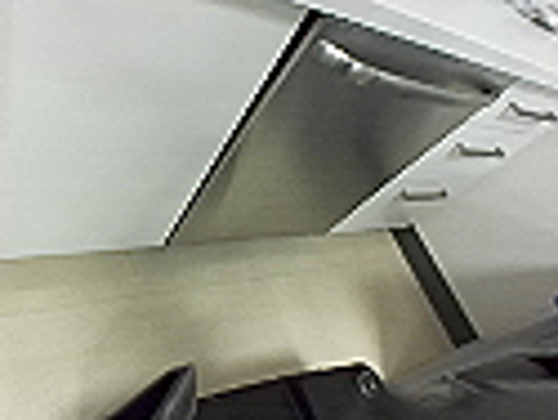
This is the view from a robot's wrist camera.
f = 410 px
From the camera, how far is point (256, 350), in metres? 1.169 metres.
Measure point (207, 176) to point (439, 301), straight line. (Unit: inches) 44.8 inches.
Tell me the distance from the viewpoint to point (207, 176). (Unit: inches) 35.2 inches.
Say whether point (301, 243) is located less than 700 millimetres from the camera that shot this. No.
